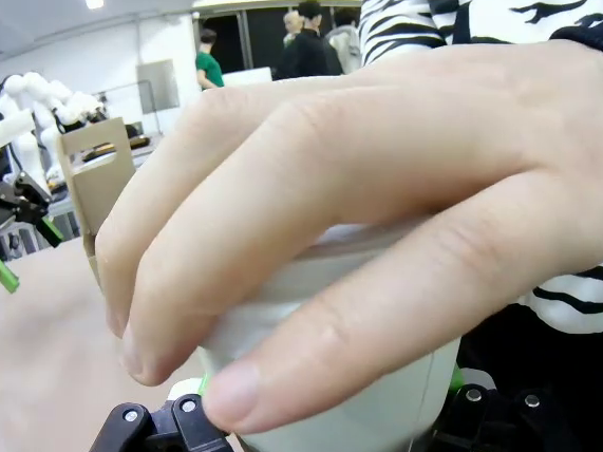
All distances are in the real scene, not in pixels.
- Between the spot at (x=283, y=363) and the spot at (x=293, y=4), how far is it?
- Around 7529 mm, point to point.
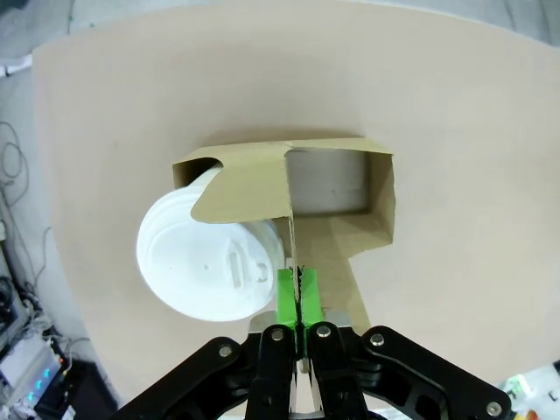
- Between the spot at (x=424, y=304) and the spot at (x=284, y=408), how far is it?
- Around 385 mm, point to point.
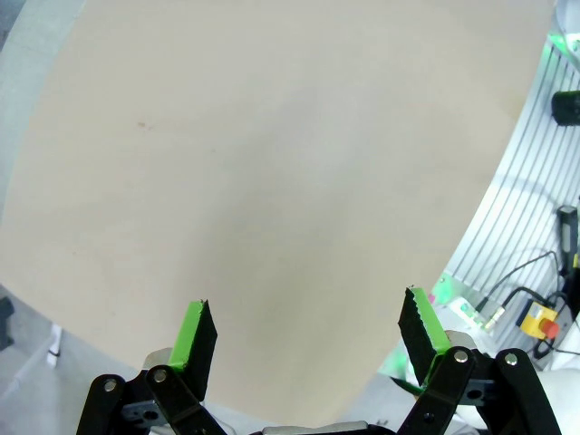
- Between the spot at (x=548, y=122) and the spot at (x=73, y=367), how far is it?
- Around 2200 mm, point to point.
